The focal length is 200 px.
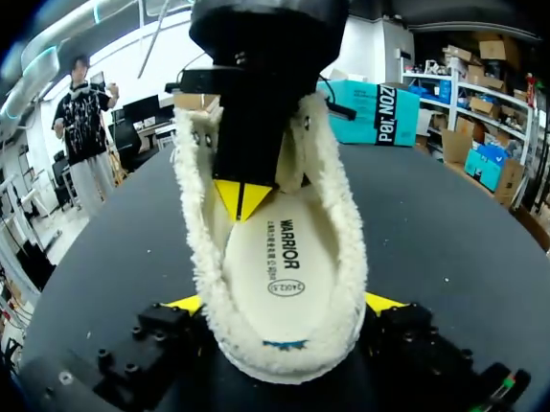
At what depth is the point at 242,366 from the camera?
2.28 inches

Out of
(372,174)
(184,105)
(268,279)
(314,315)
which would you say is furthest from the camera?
(184,105)

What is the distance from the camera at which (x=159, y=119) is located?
246.9cm

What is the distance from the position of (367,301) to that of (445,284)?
3.32 inches

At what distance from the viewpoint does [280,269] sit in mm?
97

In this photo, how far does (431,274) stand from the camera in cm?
11.1

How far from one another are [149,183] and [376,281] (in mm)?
348

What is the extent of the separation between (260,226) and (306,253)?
0.040 meters

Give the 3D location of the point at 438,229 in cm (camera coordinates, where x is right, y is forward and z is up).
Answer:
(16.4, 15.2, -2.1)

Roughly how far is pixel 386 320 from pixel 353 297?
19 millimetres

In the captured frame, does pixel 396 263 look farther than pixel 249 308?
Yes

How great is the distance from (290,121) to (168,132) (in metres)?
1.354

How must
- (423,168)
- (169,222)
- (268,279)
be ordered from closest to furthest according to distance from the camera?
(268,279) → (169,222) → (423,168)

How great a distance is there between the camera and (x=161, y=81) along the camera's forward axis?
232.0cm

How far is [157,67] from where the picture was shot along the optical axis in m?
2.188

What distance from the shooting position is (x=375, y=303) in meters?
0.078

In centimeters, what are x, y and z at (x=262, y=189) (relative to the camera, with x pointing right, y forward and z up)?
(-0.9, 14.5, 1.2)

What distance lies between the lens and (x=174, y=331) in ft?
0.193

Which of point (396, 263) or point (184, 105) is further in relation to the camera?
point (184, 105)

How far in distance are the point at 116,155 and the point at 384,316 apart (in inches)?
102.20

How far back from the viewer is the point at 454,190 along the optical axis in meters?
0.225

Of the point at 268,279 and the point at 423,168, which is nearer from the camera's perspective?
the point at 268,279

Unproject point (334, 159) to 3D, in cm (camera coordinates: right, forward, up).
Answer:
(3.0, 9.7, 2.4)
